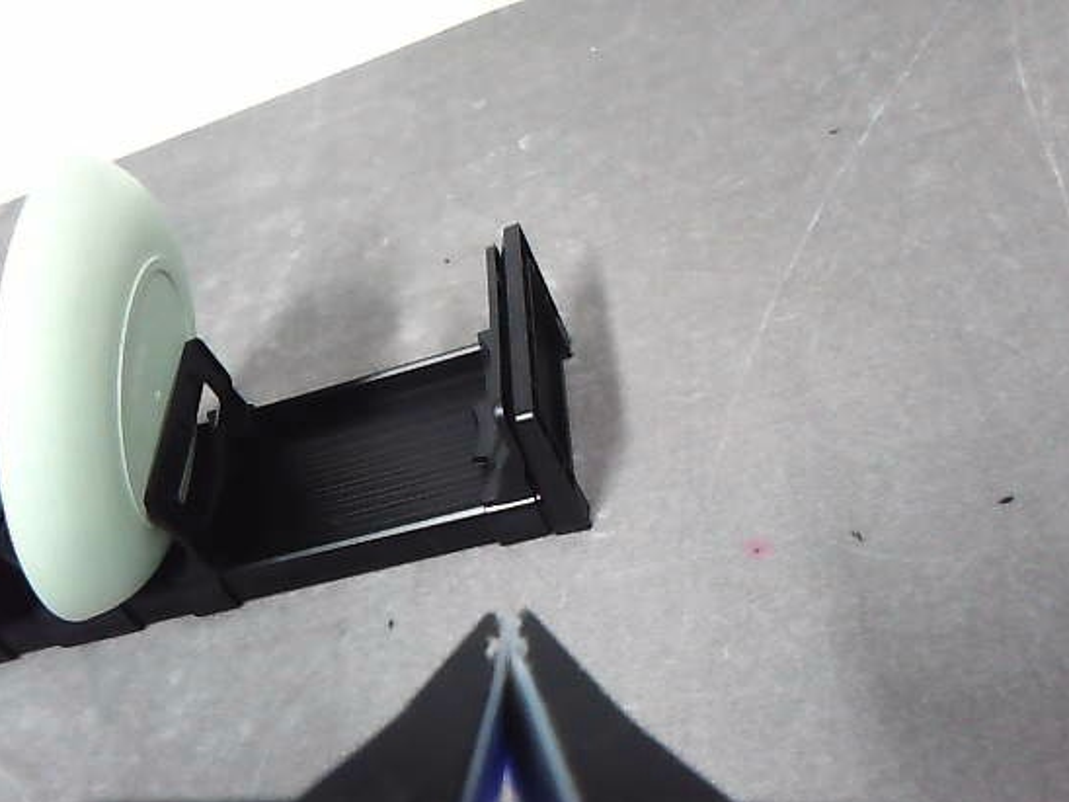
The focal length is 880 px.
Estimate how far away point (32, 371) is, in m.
0.294
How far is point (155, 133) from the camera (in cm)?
77.3
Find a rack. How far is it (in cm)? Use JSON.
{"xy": [523, 381], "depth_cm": 33.8}
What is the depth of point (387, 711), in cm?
36.3
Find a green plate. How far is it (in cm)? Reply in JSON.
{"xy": [94, 381], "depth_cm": 31.7}
